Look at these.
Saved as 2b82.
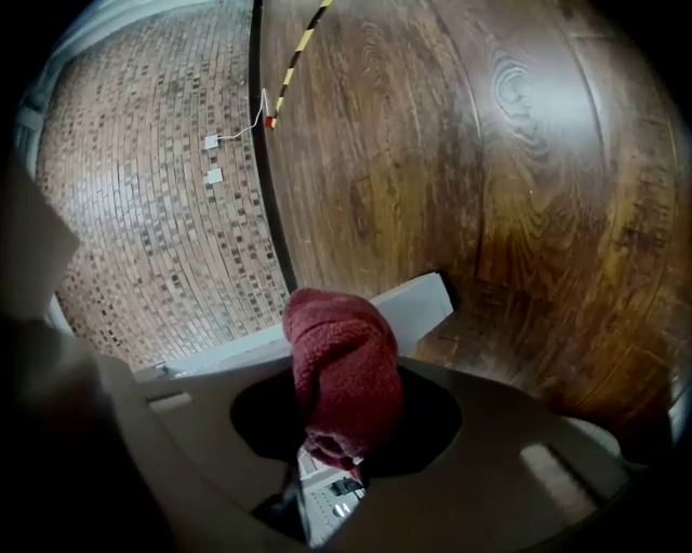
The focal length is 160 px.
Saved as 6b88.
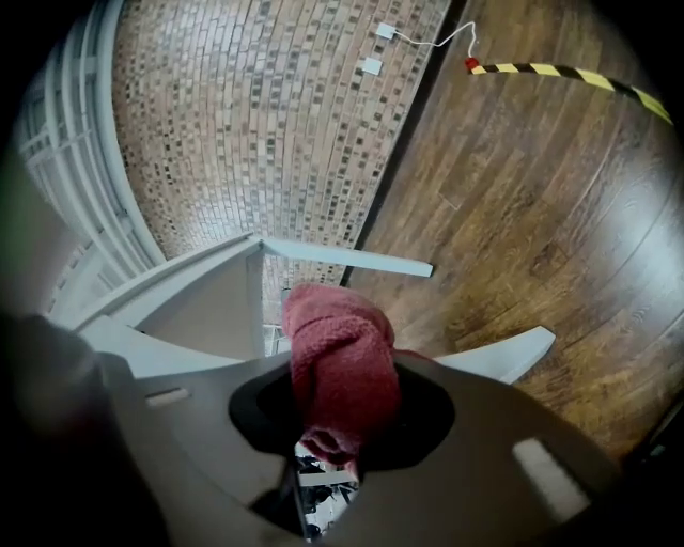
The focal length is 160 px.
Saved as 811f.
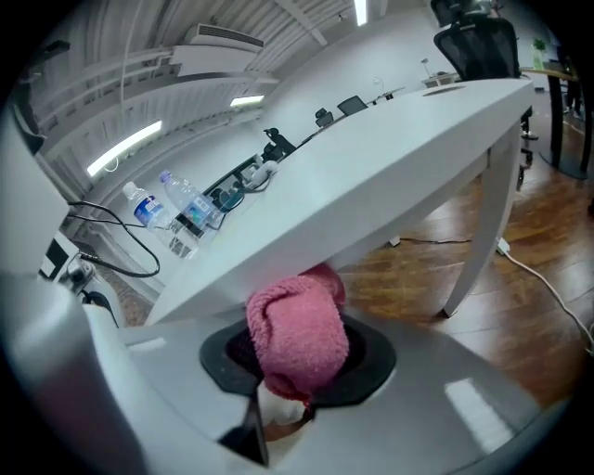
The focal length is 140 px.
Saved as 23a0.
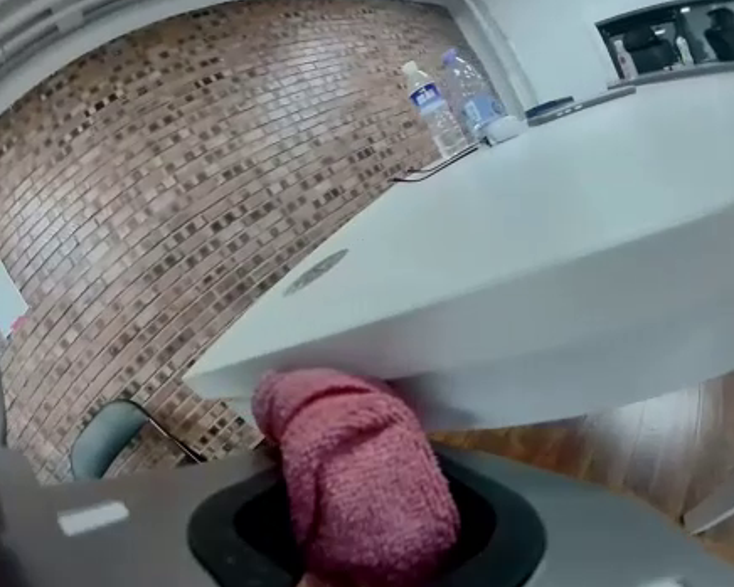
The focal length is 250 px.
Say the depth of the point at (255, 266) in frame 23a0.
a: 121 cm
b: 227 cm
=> a
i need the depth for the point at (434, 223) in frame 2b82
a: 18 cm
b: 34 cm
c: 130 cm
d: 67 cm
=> a
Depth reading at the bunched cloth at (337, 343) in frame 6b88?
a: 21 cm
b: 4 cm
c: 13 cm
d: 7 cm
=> d
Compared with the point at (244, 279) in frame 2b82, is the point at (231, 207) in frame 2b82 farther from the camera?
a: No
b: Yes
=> a
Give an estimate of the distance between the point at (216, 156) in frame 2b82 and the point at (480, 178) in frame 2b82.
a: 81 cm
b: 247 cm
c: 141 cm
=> c
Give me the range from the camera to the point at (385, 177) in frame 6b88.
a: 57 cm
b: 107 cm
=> b
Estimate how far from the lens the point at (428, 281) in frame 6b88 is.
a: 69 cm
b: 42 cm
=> a
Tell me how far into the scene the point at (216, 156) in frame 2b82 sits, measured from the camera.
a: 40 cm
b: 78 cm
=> b
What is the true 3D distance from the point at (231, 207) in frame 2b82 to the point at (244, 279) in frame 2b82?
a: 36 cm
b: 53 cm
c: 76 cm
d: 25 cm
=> b
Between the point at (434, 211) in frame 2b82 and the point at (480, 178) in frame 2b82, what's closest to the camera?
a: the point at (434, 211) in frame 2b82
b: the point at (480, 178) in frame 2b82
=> b
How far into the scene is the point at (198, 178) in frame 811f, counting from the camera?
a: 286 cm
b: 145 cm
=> a
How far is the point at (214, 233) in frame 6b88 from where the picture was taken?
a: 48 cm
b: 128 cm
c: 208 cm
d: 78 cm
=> b
